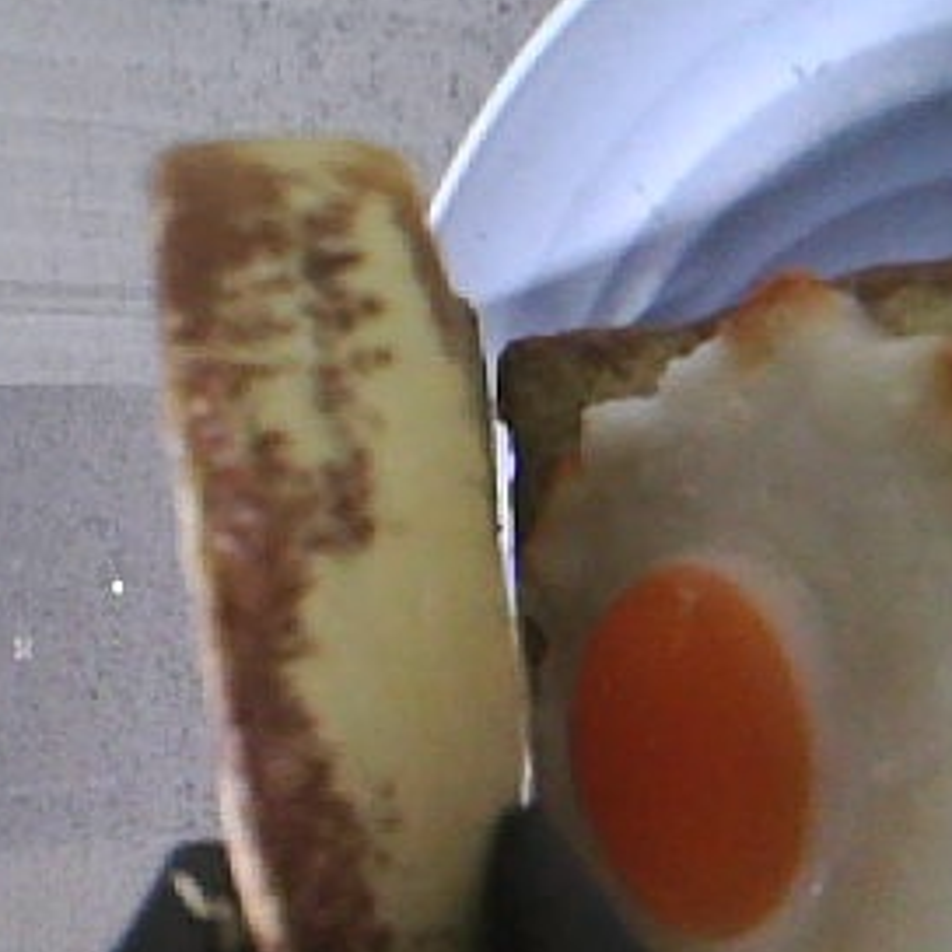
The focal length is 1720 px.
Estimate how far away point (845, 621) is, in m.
0.158
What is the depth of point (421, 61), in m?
0.313
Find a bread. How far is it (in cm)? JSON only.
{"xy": [327, 372], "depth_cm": 9.6}
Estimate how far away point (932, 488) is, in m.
0.149
